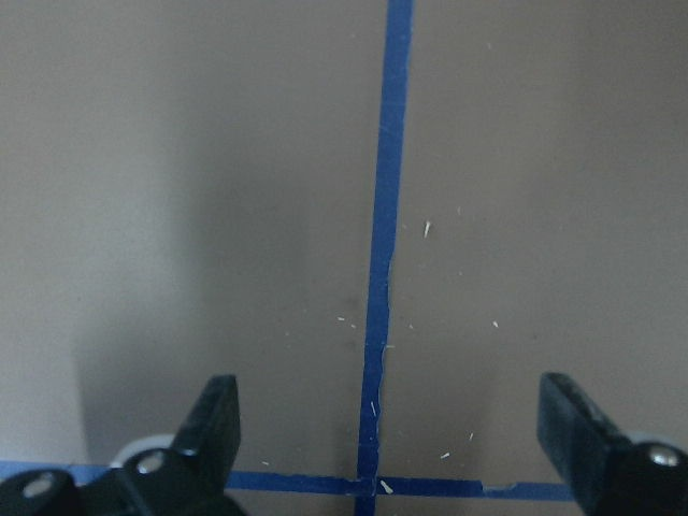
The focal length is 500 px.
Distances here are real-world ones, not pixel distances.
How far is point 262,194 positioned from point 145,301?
0.07 m

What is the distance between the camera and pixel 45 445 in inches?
9.24

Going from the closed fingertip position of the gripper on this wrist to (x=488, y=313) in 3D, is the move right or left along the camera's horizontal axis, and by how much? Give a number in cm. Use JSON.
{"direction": "right", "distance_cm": 4.7}

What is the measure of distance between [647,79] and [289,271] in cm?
16.1

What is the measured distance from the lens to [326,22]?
19.1cm

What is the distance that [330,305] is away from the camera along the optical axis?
217 millimetres

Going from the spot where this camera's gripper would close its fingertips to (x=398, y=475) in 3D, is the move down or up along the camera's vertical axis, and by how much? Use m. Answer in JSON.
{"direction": "down", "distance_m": 0.065}

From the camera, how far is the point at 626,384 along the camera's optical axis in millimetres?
225

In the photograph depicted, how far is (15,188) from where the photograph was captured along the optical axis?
207mm

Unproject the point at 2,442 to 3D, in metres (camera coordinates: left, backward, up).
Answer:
(0.165, -0.235, -0.087)

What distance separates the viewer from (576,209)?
0.21m

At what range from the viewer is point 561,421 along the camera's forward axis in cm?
12.7

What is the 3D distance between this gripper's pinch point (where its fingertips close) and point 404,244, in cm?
6.8

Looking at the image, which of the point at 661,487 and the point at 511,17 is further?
the point at 511,17

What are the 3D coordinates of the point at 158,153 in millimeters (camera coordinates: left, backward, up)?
(78, -203, 42)

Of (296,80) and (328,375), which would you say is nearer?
(296,80)

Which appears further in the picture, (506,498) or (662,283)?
(506,498)

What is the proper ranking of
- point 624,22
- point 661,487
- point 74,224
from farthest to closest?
point 74,224, point 624,22, point 661,487

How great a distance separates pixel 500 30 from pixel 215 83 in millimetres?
111

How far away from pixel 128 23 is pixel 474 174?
0.482 feet

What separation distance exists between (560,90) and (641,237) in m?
0.07

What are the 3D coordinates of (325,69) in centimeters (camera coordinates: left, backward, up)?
(1.1, -19.5, 7.3)

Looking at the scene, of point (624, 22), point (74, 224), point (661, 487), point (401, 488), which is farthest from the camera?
point (401, 488)

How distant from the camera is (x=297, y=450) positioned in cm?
23.4

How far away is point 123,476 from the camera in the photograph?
3.70 inches

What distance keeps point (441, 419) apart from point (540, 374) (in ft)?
0.16

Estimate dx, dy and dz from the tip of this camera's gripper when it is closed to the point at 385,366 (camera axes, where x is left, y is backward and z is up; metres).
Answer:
(-0.003, -0.064, -0.010)
